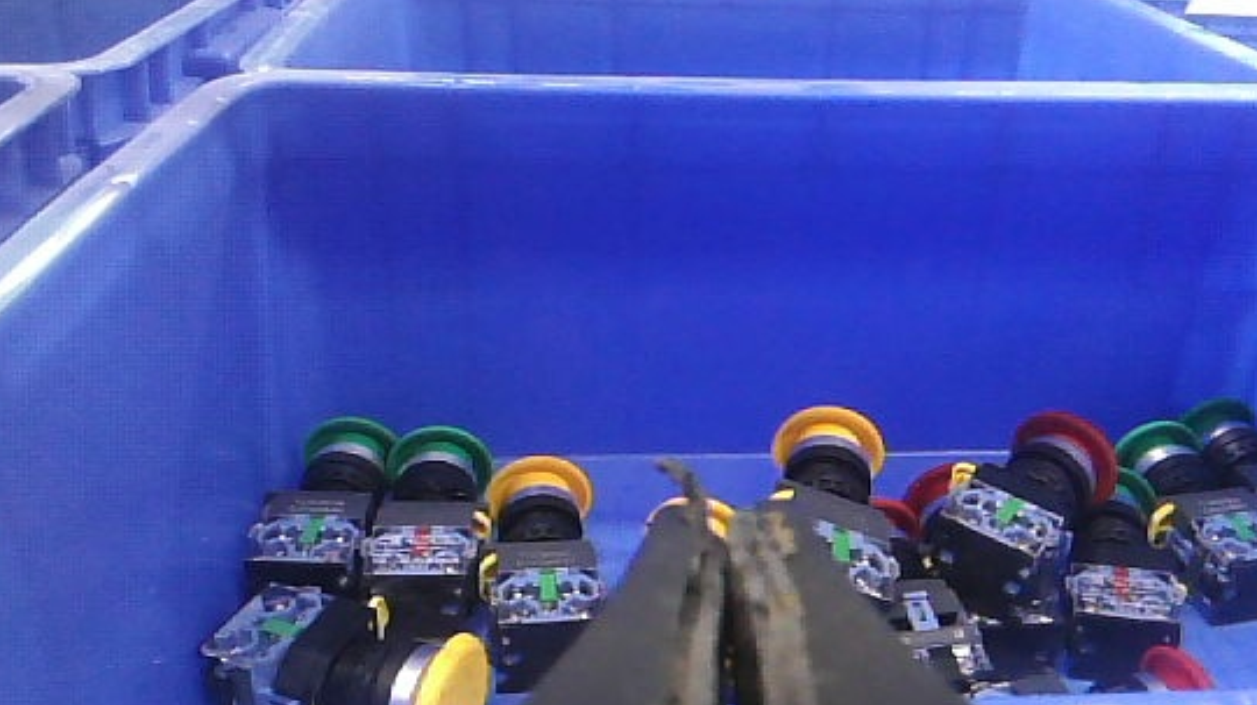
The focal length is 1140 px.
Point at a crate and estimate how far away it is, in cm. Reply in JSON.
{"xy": [410, 8], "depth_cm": 70.1}
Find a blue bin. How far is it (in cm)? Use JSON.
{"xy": [608, 271], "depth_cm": 43.7}
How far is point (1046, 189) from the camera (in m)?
0.438
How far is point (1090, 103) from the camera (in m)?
0.424
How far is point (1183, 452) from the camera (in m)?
0.439
